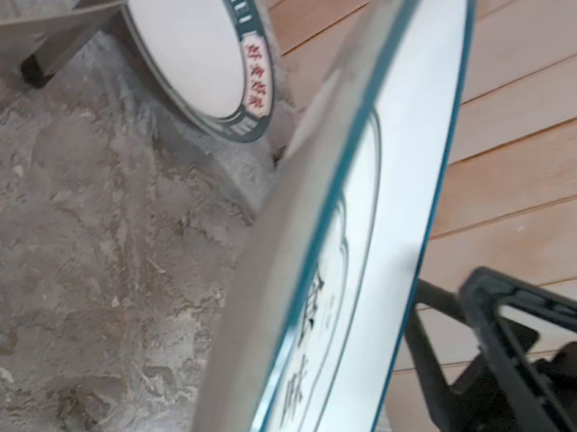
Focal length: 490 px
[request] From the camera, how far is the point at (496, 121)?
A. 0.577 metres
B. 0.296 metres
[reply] A. 0.577 metres
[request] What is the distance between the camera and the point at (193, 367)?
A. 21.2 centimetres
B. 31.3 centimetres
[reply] B. 31.3 centimetres
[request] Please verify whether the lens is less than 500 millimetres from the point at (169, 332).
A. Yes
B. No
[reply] A. Yes
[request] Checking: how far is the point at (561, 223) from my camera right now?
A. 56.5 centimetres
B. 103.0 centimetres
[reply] A. 56.5 centimetres
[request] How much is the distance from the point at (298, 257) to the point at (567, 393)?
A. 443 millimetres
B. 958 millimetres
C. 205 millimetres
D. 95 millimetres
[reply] C. 205 millimetres
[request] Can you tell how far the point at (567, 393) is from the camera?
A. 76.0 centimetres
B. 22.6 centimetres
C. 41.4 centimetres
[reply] B. 22.6 centimetres
